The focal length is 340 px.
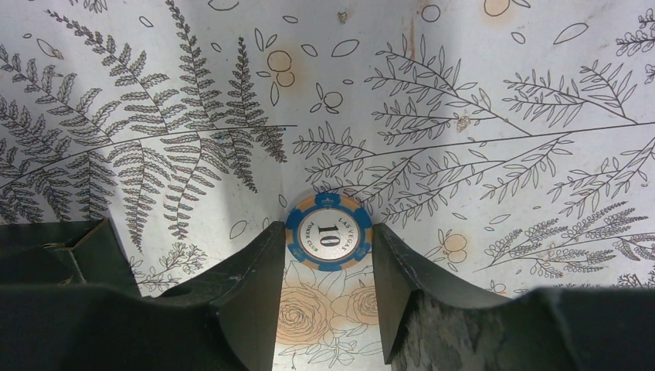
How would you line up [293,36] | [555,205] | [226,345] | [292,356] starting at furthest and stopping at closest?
[292,356] > [555,205] > [293,36] > [226,345]

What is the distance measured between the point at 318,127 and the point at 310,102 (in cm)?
1.0

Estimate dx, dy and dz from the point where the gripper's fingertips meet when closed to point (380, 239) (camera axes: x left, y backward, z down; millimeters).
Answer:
(-20, 23, 1)

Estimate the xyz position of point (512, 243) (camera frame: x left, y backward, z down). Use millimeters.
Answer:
(-84, -153, 25)

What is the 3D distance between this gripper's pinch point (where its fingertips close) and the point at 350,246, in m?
0.014

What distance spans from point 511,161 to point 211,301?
4.97 inches

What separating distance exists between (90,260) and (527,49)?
189mm

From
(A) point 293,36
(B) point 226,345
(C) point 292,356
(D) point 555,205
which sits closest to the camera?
(B) point 226,345

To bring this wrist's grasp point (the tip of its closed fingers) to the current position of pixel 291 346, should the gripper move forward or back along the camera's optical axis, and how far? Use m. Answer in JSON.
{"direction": "forward", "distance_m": 0.034}

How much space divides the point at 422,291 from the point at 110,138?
13.5 centimetres

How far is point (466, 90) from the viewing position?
126 millimetres

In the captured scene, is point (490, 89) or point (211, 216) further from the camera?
point (211, 216)

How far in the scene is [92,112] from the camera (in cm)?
13.2

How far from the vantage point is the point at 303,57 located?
12.3 centimetres

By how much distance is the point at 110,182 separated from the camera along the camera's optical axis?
14.5 cm

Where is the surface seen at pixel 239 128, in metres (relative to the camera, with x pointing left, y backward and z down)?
(0.037, -0.134, -0.024)

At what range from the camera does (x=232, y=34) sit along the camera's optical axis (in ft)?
0.393

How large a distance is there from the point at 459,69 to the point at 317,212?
0.263 feet

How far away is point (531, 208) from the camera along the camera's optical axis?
0.145 meters

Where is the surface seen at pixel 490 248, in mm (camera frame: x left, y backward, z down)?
(-74, -154, 27)

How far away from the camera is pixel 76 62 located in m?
0.125

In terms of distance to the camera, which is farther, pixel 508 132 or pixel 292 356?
pixel 292 356

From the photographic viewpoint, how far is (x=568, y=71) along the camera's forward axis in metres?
0.122

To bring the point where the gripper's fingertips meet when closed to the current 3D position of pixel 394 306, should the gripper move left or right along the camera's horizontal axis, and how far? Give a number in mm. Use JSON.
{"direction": "right", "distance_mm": 20}

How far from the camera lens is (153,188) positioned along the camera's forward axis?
0.146 metres

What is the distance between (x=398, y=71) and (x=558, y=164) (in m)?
0.078

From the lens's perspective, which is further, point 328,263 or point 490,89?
point 328,263
